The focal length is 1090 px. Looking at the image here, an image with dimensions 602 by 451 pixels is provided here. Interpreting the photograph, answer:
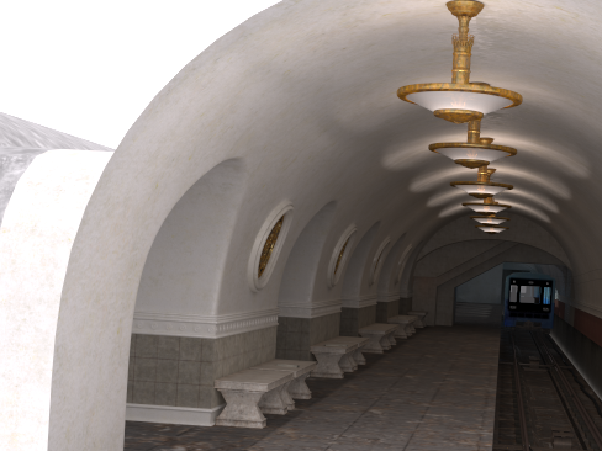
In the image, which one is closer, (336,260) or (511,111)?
(511,111)

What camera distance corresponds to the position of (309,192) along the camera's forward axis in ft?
48.1

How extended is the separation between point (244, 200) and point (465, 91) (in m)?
4.20

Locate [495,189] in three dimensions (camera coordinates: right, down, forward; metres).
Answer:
(3.00, -0.57, 16.79)

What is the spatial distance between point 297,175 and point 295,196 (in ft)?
2.39

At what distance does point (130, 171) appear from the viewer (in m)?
8.48

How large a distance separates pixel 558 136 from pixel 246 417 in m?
5.94

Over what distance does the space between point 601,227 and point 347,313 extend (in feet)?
20.0

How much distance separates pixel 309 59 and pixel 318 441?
13.6 ft

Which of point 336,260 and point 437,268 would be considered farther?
point 437,268

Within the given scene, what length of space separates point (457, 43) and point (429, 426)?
5642 mm

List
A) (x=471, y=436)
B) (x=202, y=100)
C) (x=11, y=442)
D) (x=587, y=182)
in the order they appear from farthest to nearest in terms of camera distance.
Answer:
(x=587, y=182) → (x=471, y=436) → (x=11, y=442) → (x=202, y=100)

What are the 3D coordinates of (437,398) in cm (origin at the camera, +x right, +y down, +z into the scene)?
(199, 254, 1586)

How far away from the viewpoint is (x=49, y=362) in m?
9.75

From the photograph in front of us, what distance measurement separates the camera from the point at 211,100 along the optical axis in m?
8.92

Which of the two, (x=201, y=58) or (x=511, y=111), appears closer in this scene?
(x=201, y=58)

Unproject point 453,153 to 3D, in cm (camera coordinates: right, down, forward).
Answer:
(169, -81, 1212)

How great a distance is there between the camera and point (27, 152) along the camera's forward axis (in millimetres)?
10845

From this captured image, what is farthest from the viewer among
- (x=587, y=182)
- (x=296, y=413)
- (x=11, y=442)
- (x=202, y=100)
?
(x=587, y=182)

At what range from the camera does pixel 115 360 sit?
9245mm

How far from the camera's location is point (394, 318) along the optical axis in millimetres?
30435

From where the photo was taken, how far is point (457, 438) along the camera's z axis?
39.7ft

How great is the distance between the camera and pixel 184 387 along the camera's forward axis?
12.3 m
